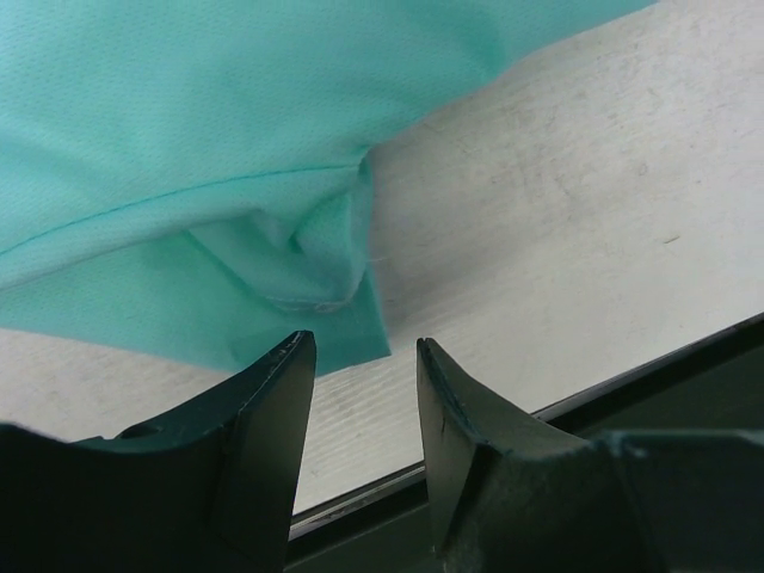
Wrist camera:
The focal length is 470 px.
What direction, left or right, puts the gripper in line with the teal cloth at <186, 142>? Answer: I'd say left.
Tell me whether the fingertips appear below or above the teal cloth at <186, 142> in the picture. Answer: The fingertips appear below the teal cloth at <186, 142> in the picture.
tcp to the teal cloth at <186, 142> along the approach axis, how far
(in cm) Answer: Looks like 1.2 cm.
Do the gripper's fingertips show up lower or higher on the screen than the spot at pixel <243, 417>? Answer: The gripper's fingertips are higher in the picture.
